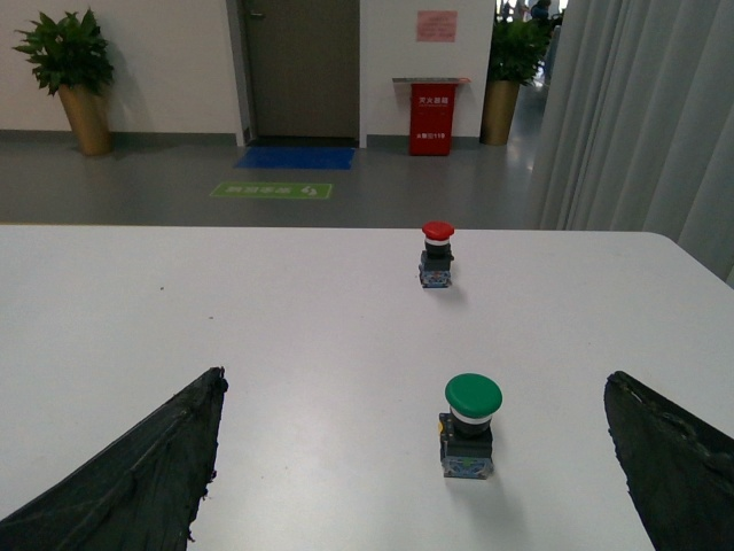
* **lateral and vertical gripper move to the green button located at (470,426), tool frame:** 5.9 centimeters right and 16.3 centimeters down
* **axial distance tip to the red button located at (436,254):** 40.8 centimeters
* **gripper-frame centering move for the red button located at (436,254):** 7.1 centimeters right and 17.3 centimeters down
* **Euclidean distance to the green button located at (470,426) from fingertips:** 22.1 centimeters
